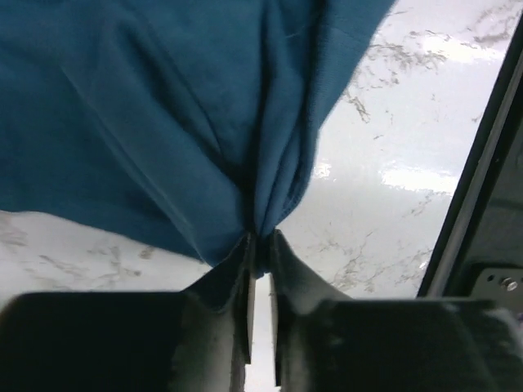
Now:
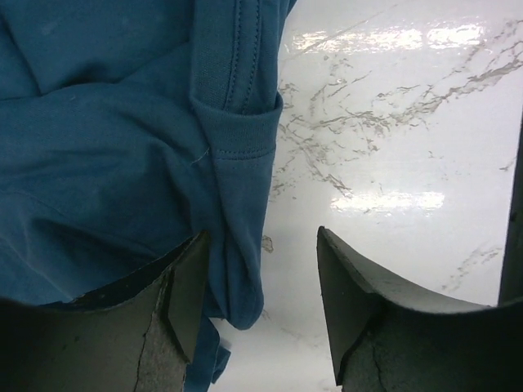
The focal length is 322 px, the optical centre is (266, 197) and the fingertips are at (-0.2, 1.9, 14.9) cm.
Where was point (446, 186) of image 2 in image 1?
[435, 127]
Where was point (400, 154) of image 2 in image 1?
[412, 91]
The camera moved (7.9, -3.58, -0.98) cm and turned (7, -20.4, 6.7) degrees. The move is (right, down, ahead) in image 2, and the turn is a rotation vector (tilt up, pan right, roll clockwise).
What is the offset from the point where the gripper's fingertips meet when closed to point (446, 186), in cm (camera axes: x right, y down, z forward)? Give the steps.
Match in image 1: (435, 127)
Lens distortion: small
Corrected for the turn = (435, 127) rotated by (-7, 20.4, -6.7) degrees = (605, 120)
Disparity in x = 605 - 446 = 159 px
Pixels from centre = 605 - 266 = 339 px
Depth = (focal length * move right - pixels from centre * move ahead) / disparity = (322 * 7.9 - 339 * (-0.98)) / 159 = (2543.8 - (-332.22)) / 159 = 2876.02 / 159 = 18.1 cm
Right of the camera ≈ 10.3 cm
Down from the camera ≈ -0.6 cm
Offset = (right, down, depth) - fingertips = (10.3, -0.6, 18.1) - (-0.2, 1.9, 14.9) = (10.5, -2.5, 3.2) cm
Would the fingertips close on that exact spot? no
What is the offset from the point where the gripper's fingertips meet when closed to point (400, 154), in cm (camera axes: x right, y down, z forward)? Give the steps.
Match in image 1: (412, 91)
Lens distortion: small
Corrected for the turn = (412, 91) rotated by (-7, 20.4, -6.7) degrees = (558, 84)
Disparity in x = 558 - 400 = 158 px
Pixels from centre = 558 - 266 = 292 px
Depth = (focal length * move right - pixels from centre * move ahead) / disparity = (322 * 7.9 - 292 * (-0.98)) / 158 = (2543.8 - (-286.16)) / 158 = 2829.96 / 158 = 17.9 cm
Right of the camera = (x - centre x) * depth / focal length = (400 - 266) * 17.9 / 322 = 7.4 cm
Down from the camera = (y - centre y) * depth / focal length = (154 - 197) * 17.9 / 322 = -2.4 cm
Offset = (right, down, depth) - fingertips = (7.4, -2.4, 17.9) - (-0.2, 1.9, 14.9) = (7.6, -4.3, 3.0) cm
Would the fingertips close on that exact spot? no
